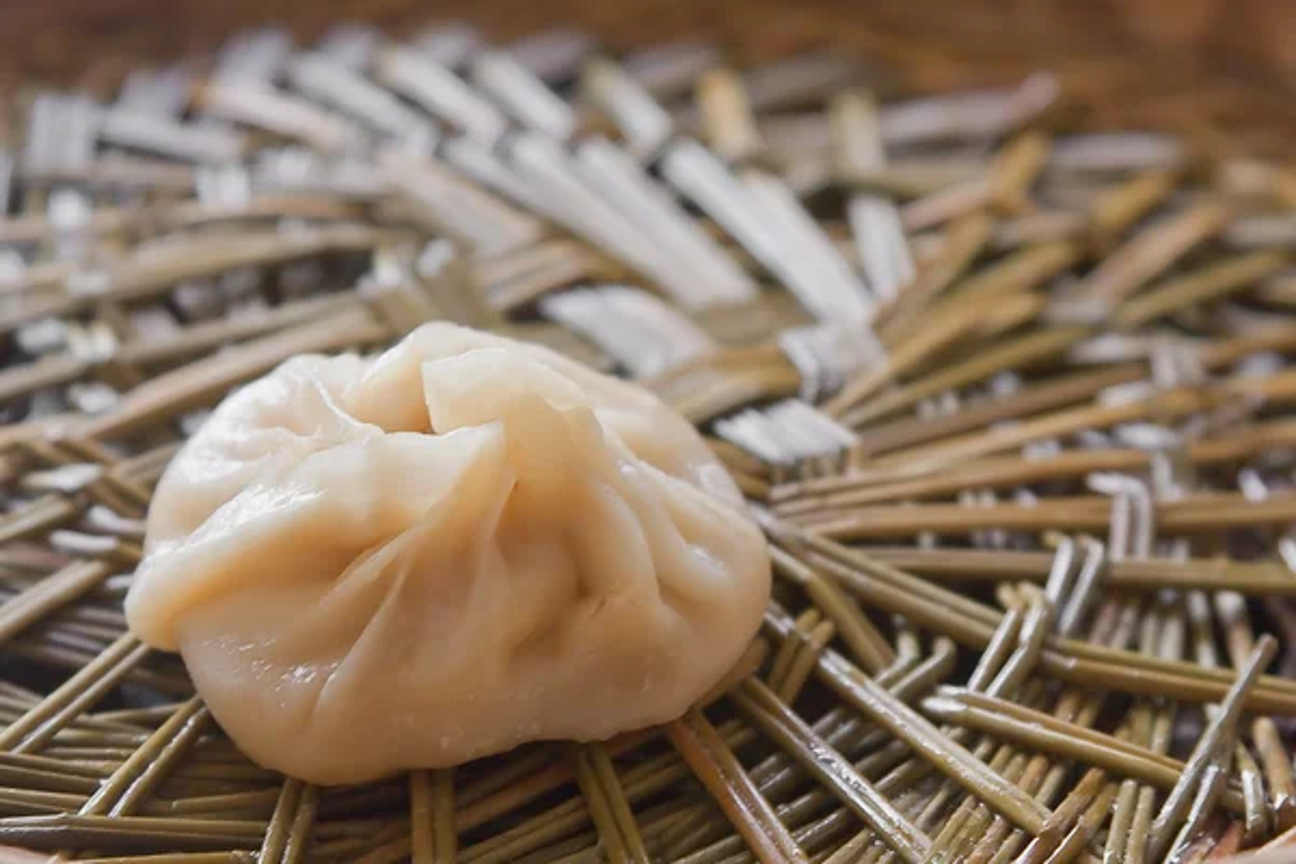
Measured point to point, the dumpling at (446, 558) and the point at (992, 415) are 74 mm apart.
The distance from the camera to the point at (1197, 402) minus the distance to the point at (579, 638) comes out to 52 mm.
Taking depth into account, the point at (1197, 402) and the point at (24, 554) are 123 mm apart.
Relative to the camera, the dumpling at (446, 558) sits at a depth of 187 mm.
